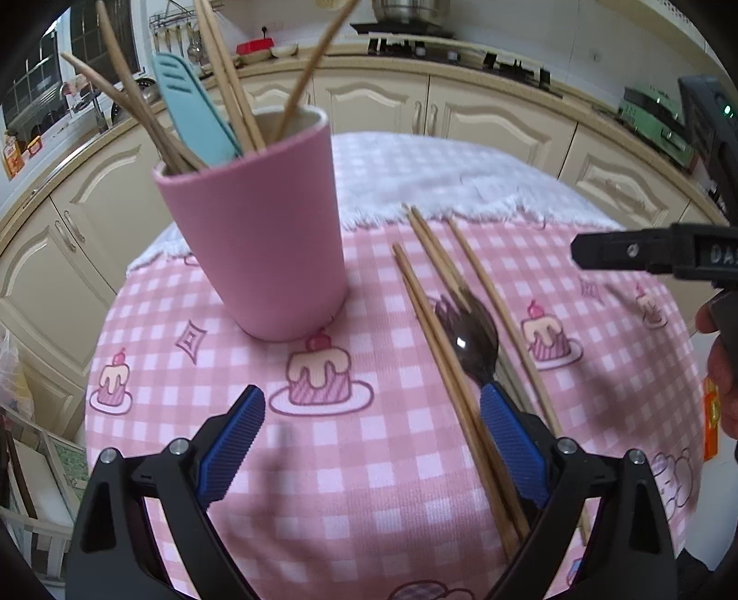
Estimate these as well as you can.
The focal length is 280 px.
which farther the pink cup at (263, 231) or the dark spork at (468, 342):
the dark spork
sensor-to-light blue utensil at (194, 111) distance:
98 millimeters
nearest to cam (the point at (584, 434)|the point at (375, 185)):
the point at (584, 434)
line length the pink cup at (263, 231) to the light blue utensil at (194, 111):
89 millimeters
